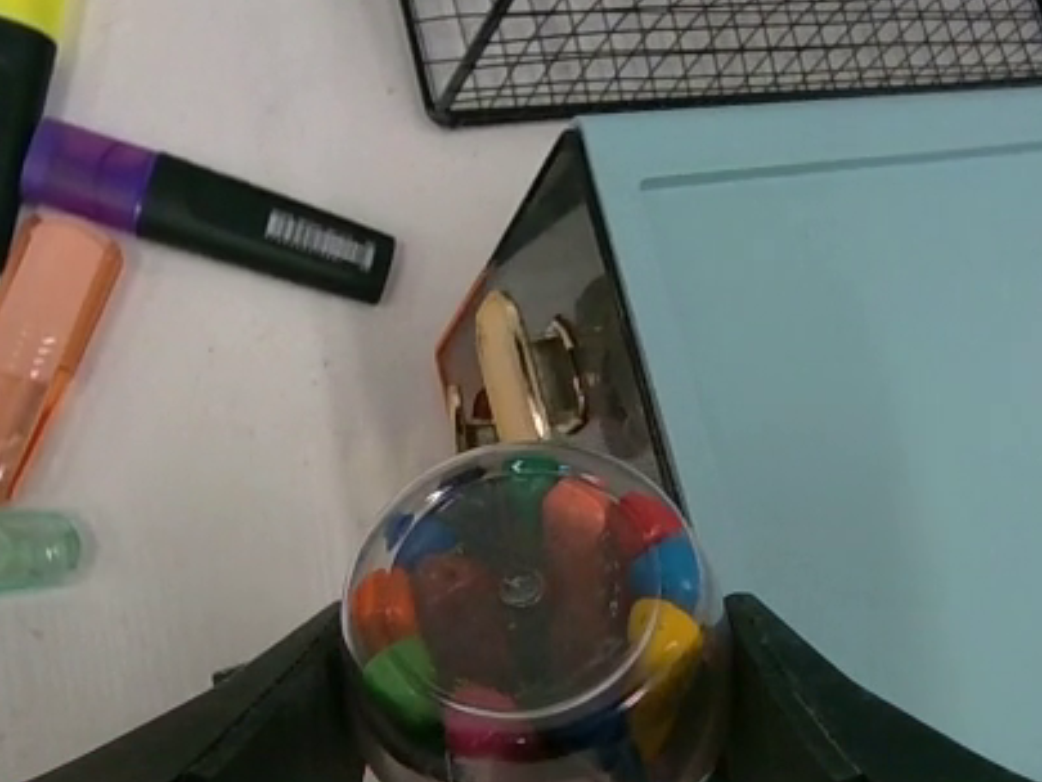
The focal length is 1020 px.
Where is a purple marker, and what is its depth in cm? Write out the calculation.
Position in the image: (158, 196)
Edge pixels: (196, 251), (220, 173)
Apparent span = sqrt((220 - 196)^2 + (251 - 173)^2) = 82 px
True span: about 2.5 cm
Distance from the camera = focal length * true span / apparent span = 1020 * 2.5 / 82 = 31.1 cm
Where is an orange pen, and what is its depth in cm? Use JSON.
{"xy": [60, 273], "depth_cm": 28.0}
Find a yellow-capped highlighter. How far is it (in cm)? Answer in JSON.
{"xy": [9, 16], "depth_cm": 28.5}
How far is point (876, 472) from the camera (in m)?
0.198
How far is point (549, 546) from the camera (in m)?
0.115
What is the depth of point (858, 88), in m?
0.406
